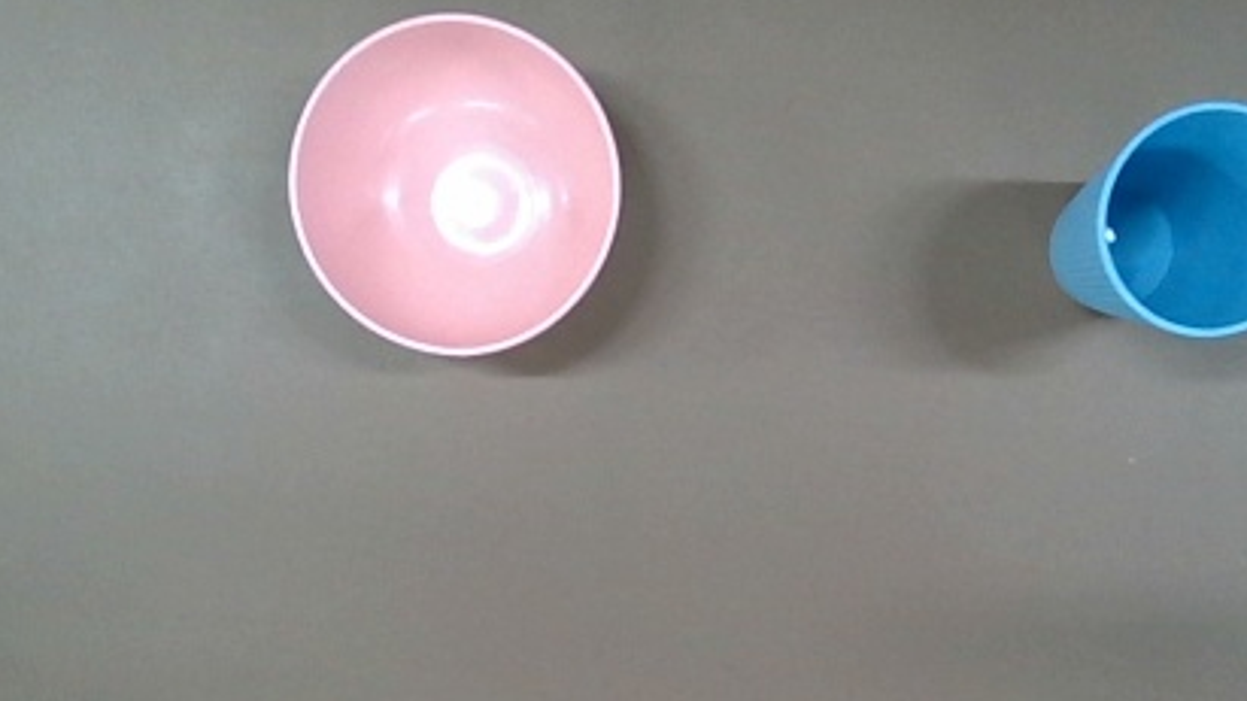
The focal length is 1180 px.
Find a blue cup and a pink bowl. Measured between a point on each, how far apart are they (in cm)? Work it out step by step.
Blue cup: pixel (1196, 238), depth ≈ 50.6 cm
Pink bowl: pixel (456, 162), depth ≈ 51.9 cm
Difference in the image plane ≈ 32.5 cm
Depth difference = 51.9 − 50.6 = 1.3 cm
Distance = √(difference in the image plane² + depth difference²) = √(32.5² + 1.3²) = 32.5 cm
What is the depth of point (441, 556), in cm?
55.3
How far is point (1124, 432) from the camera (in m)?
0.539
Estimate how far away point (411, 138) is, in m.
0.511
